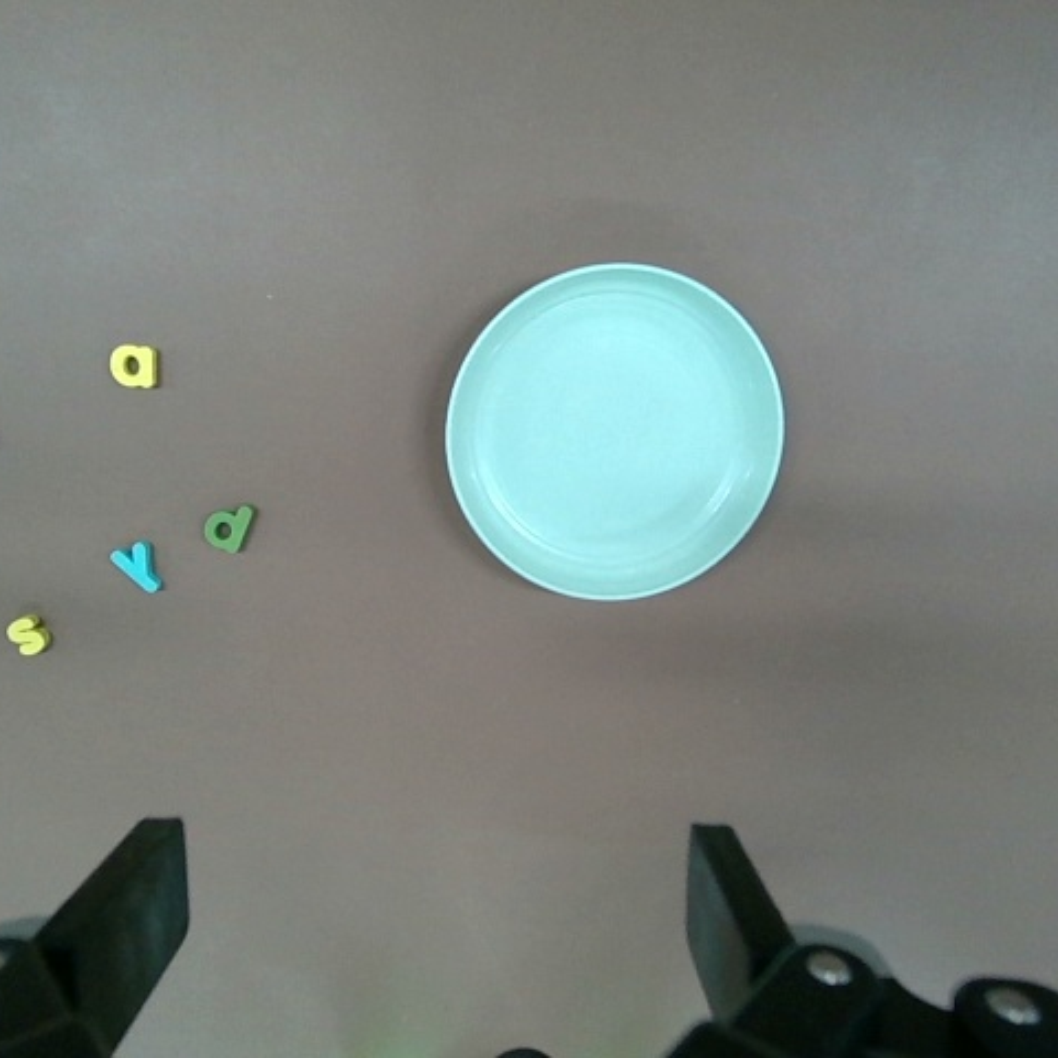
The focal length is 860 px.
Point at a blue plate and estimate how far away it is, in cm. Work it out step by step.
Position in the image: (616, 413)
Endpoints: (446, 432), (783, 432)
Span in pixels = 783 − 446 = 337 px
Real span ≈ 19.8 cm
Distance from the camera = focal length × real span ÷ span in pixels = 860 × 19.8 ÷ 337 = 50.5 cm
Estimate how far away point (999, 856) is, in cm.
60.7
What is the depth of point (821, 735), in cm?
58.0
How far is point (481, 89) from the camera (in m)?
0.475
